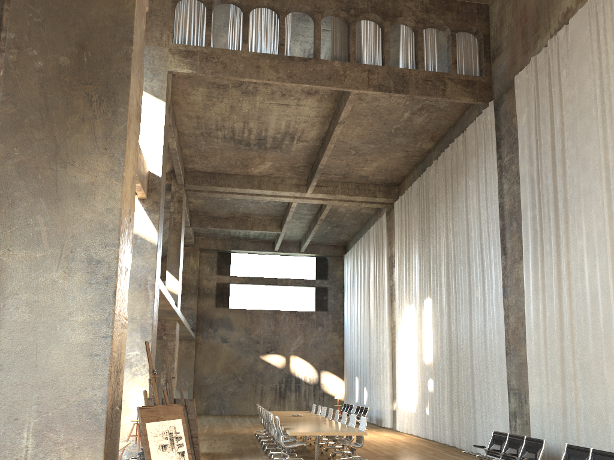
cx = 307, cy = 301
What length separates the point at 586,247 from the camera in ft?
30.6

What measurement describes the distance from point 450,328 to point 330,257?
15.2 meters

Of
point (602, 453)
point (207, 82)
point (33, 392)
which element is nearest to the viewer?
point (33, 392)

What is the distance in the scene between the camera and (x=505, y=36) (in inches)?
504

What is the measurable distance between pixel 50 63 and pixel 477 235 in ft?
36.0

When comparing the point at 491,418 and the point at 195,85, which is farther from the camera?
the point at 195,85

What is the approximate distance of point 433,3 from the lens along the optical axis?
530 inches

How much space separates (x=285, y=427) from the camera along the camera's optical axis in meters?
11.7

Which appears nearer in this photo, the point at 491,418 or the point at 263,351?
the point at 491,418

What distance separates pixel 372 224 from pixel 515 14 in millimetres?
12307

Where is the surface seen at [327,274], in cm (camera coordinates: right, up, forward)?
(112, 152, 2938)

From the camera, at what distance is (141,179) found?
1078cm

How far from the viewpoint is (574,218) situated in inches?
383

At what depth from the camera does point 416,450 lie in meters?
14.0

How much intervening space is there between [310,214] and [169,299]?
1128 centimetres

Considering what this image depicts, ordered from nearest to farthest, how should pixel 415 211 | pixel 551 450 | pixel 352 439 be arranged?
pixel 551 450, pixel 352 439, pixel 415 211

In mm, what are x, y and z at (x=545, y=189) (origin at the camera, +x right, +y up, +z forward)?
(4812, 2256, 10638)

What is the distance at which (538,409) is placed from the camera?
1054 cm

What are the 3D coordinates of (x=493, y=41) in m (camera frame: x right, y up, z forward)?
(4.73, 6.62, 13.39)

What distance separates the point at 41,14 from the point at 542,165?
939 cm

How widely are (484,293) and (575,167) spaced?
4067 millimetres

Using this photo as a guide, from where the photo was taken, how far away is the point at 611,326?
8.70 meters

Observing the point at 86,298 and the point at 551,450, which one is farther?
the point at 551,450
